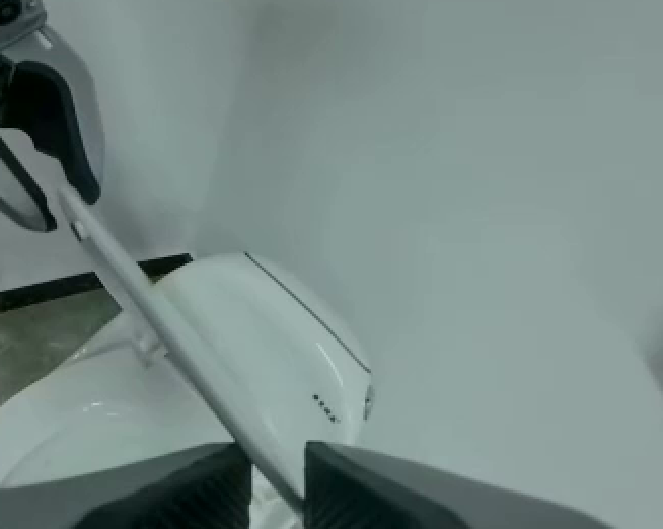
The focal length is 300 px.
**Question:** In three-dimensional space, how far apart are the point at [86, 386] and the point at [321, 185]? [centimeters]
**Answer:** Estimated: 59 centimeters.

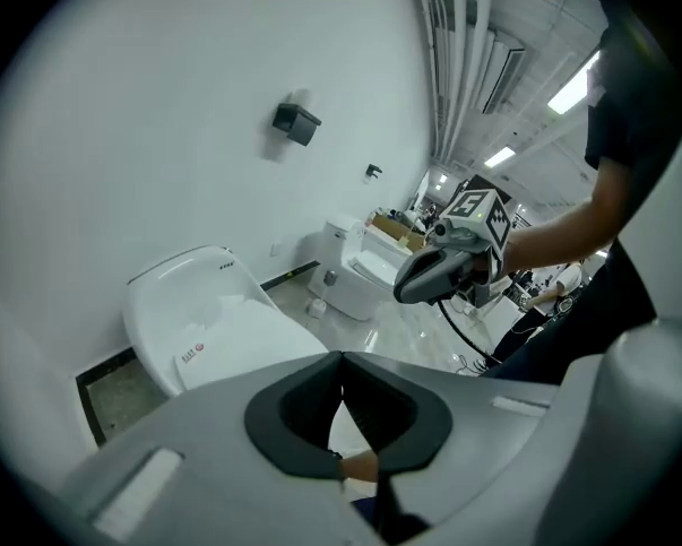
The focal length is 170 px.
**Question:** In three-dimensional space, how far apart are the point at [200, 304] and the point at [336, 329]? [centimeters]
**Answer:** Estimated: 93 centimeters.

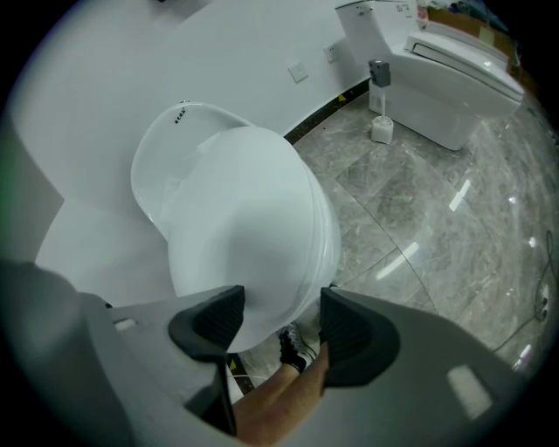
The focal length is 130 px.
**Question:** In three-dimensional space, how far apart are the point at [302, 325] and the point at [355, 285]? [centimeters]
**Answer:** Estimated: 29 centimeters.

